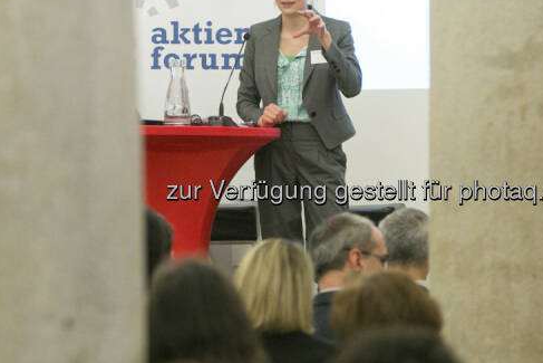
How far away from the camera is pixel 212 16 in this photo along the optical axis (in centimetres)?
1748

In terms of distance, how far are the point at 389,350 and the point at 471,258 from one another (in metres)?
3.35

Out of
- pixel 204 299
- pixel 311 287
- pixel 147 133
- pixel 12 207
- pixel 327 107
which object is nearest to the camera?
pixel 12 207

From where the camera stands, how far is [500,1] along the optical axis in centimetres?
693

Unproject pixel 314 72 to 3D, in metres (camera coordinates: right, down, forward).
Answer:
(0.17, -0.44, 12.31)

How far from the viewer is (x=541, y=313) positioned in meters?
7.05

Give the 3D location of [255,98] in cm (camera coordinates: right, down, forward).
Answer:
(-6, -34, 1257)

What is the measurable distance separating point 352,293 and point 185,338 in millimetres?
1298

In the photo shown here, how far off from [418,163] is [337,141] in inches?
276

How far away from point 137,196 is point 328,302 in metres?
4.31

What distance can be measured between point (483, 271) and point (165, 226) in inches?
32.0

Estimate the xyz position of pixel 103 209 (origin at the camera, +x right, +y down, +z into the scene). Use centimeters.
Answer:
(-19, 3, 346)

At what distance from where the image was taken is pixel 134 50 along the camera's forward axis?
3600 mm

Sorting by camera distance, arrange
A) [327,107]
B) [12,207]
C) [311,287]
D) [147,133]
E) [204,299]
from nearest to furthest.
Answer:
[12,207] → [204,299] → [311,287] → [147,133] → [327,107]

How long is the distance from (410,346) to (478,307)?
3.30m

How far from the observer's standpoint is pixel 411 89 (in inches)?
744

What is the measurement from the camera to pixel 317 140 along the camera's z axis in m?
12.3

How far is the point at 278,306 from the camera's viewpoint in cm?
644

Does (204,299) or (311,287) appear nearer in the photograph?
(204,299)

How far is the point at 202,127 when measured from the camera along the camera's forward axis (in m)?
10.6

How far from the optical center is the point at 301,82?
40.6 feet

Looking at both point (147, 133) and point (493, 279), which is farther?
point (147, 133)

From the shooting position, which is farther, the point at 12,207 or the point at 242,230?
the point at 242,230
